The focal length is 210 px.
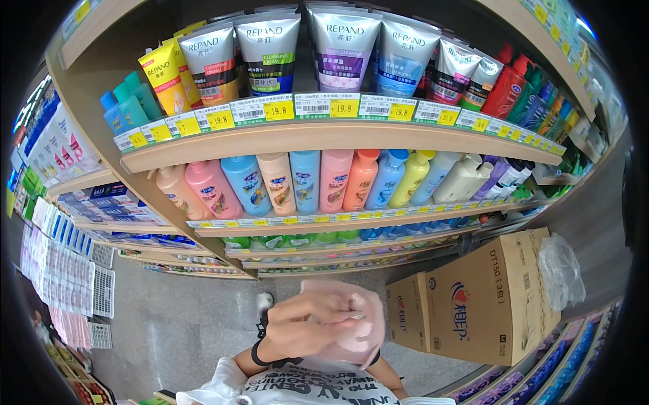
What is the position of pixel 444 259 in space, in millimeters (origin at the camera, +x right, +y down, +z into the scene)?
(941, 460, 1350)

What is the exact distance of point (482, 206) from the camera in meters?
0.575

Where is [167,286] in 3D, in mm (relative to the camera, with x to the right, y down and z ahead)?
(-1238, 691, 1202)

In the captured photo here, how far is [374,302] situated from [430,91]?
0.302 m

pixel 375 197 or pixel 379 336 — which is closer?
pixel 379 336

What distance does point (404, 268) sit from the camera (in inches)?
54.98

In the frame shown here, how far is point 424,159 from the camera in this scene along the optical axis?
412mm

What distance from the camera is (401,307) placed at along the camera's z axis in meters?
1.051

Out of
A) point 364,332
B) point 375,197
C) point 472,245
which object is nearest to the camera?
point 364,332

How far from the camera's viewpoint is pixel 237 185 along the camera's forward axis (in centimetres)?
41.4

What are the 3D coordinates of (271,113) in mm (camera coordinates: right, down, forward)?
(-64, -108, 237)

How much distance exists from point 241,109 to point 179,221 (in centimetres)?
42.9

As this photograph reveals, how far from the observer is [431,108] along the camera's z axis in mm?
242

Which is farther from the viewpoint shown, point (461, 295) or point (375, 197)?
point (461, 295)

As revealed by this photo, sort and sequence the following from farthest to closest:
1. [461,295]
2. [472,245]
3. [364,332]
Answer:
[472,245]
[461,295]
[364,332]

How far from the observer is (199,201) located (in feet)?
1.482

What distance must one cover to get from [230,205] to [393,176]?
1.272 ft

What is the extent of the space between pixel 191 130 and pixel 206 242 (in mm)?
486

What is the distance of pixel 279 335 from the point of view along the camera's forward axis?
16.2 centimetres

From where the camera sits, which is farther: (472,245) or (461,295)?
(472,245)

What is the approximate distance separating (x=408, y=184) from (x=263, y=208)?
36.6cm

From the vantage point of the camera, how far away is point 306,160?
1.230 feet

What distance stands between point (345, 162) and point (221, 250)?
59.7cm
